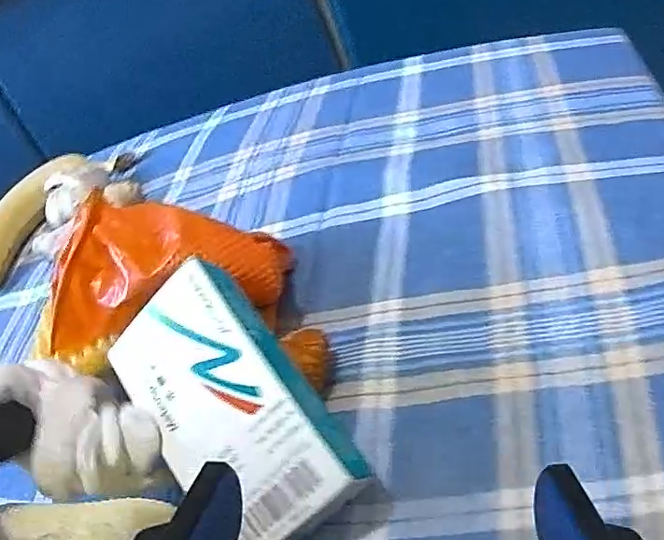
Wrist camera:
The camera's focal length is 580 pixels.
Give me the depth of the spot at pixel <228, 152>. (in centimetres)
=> It's roughly 37.3 centimetres from the lens.
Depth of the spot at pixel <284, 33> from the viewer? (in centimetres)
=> Around 59.3 centimetres.
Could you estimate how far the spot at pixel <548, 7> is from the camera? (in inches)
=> Its depth is about 23.3 inches.
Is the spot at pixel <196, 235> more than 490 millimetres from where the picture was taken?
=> no
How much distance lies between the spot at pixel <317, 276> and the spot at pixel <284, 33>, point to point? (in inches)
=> Roughly 17.0 inches in a straight line.
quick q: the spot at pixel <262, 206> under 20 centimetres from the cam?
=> no
